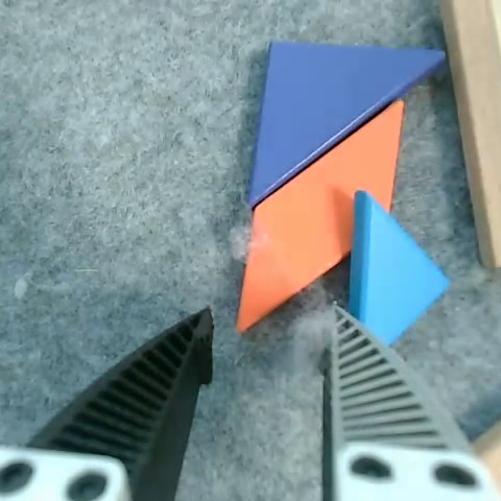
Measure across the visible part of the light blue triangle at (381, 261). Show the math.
Physical span ~ 2.1 cm
Edge pixels: (348, 294), (408, 235)
Span in the image = sqrt((408 - 348)**2 + (294 - 235)**2) = 84 px
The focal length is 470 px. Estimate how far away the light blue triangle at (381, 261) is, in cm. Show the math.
Distance from the camera = focal length * physical span / span in the image = 470 * 2.1 / 84 = 11.8 cm
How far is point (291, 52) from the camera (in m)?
0.131
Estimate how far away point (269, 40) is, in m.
0.142
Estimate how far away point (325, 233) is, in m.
0.124
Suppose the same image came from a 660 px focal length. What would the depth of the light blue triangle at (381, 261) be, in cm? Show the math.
Distance from the camera = focal length * physical span / span in the image = 660 * 2.1 / 84 = 16.5 cm
